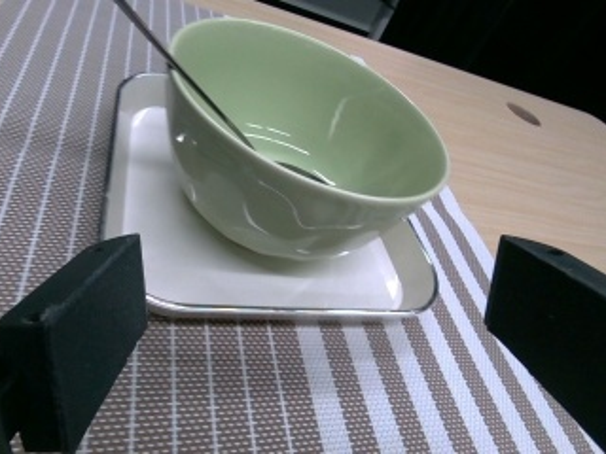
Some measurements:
1. In this wrist-camera shot, is the striped placemat at (411, 384) to the right or the left of the plate at (209, 279)?
Options: left | right
right
2. With fingers that open to 0.2 metres, is the bowl at (326, 118) too wide for the gripper to close around it?
Options: Yes | No
No
3. The plate at (209, 279) stays where it is. Does the bowl at (326, 118) need to be moved left or right to reach it?
Options: left | right
left
4. The bowl at (326, 118) is the goal: which vertical direction on screen gets the plate at (209, 279) there?
Options: up | down
up
5. Take the striped placemat at (411, 384) as the reference point: in the frame, is the bowl at (326, 118) up or down from it?
Options: down | up
up
